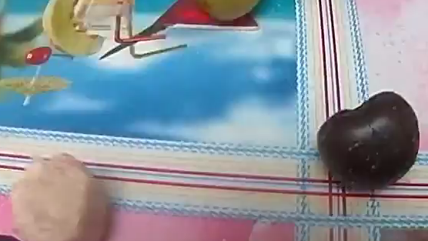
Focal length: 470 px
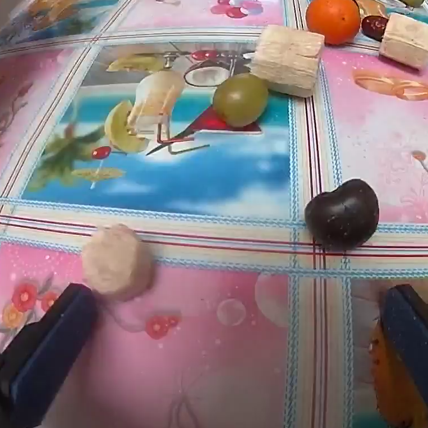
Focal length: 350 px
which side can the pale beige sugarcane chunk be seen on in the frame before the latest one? Left
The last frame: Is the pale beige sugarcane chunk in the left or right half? Left
